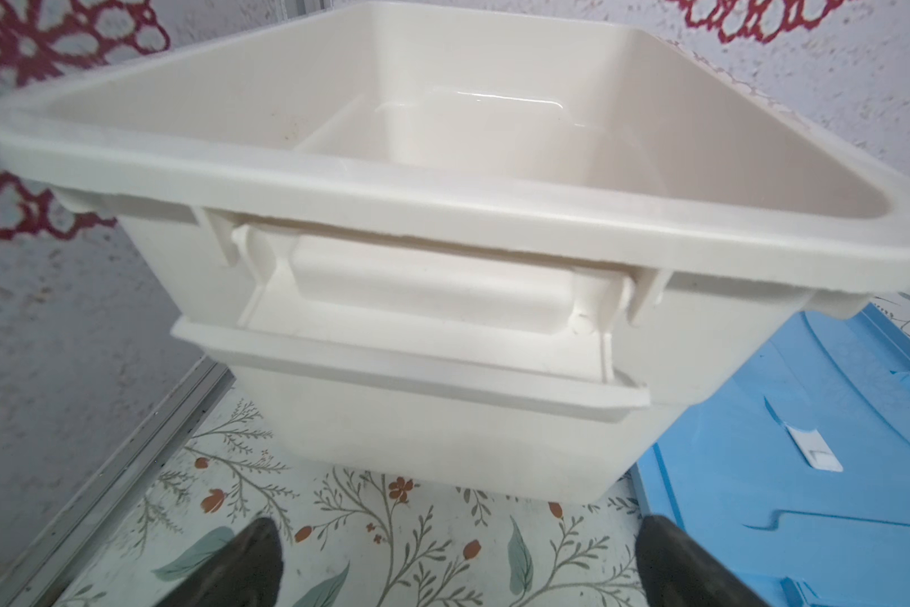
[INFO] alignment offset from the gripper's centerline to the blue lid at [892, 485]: 26.0 cm to the right; 9.6 cm down.
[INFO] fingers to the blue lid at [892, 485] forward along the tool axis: 9.8 cm.
